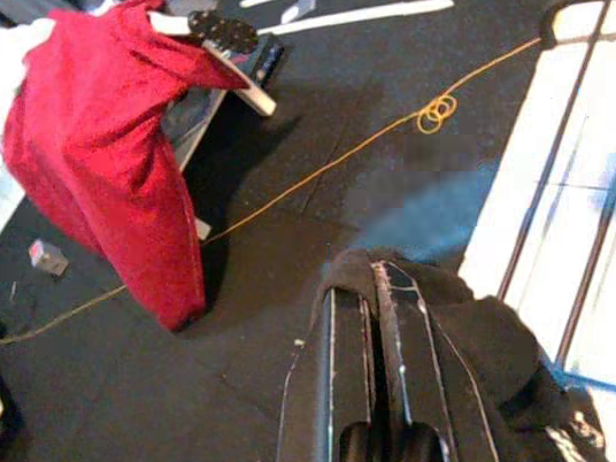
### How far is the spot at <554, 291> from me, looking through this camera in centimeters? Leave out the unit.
79

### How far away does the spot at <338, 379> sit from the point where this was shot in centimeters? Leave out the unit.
7

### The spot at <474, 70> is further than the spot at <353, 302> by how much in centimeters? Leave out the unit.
99

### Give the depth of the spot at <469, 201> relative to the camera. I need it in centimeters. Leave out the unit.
94

